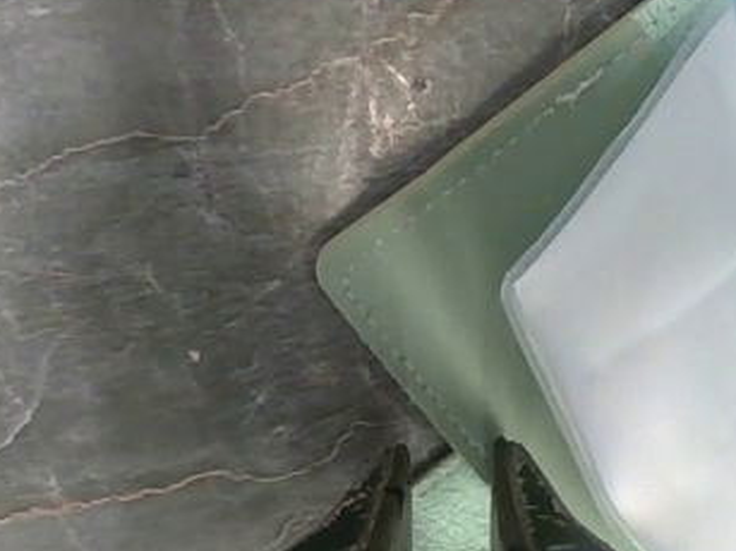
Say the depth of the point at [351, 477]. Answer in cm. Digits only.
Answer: 14.9
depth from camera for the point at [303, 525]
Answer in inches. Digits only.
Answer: 5.9
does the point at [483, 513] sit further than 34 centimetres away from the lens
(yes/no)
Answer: No
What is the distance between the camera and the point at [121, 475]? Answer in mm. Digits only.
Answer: 139
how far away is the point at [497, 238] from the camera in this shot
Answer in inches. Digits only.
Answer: 5.6
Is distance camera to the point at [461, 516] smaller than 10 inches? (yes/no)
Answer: Yes
